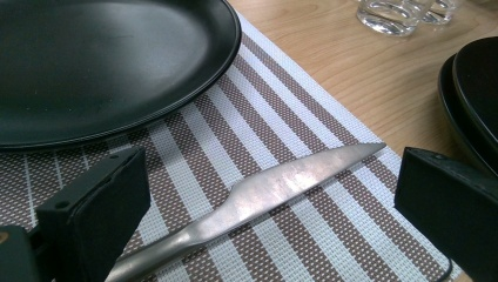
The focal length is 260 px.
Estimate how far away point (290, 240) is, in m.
0.120
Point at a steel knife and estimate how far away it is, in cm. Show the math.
Position in the image: (282, 190)
Edge pixels: (232, 187), (250, 220)
Size in the image = sqrt((250 - 232)^2 + (220 - 187)^2) = 38 px
True size ≈ 1.9 cm
Distance = focal length * true size / size in the image = 260 * 1.9 / 38 = 13.0 cm
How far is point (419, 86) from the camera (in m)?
0.211
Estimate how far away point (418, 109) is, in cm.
19.1
